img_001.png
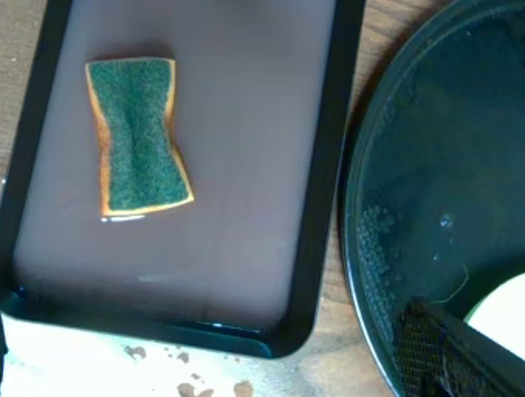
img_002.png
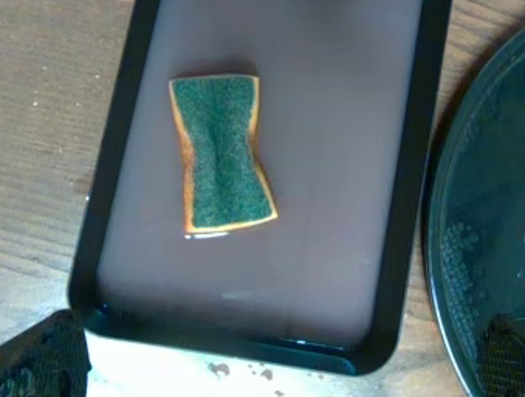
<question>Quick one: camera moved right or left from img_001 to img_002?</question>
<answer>left</answer>
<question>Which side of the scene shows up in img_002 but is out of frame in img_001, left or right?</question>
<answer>left</answer>
